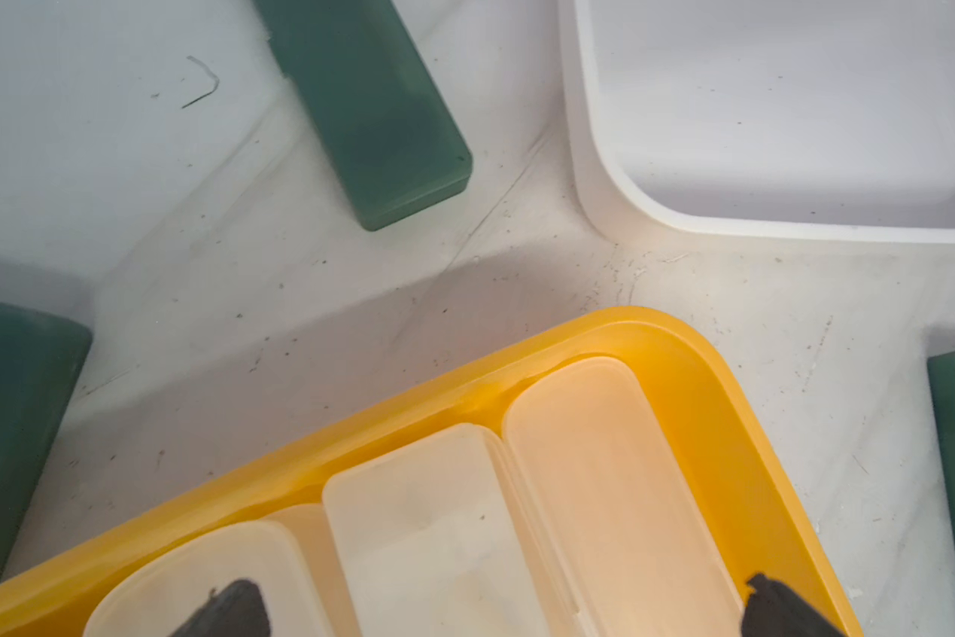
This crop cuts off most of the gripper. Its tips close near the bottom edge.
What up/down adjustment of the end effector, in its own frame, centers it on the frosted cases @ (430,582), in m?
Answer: The TCP, moving up or down in gripper coordinates to center on the frosted cases @ (430,582), needs to go 0.087 m down.
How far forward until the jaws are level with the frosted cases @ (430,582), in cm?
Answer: 7.2 cm or so.
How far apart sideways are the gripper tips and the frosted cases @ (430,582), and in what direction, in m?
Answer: 0.033 m left to line up with the frosted cases @ (430,582).
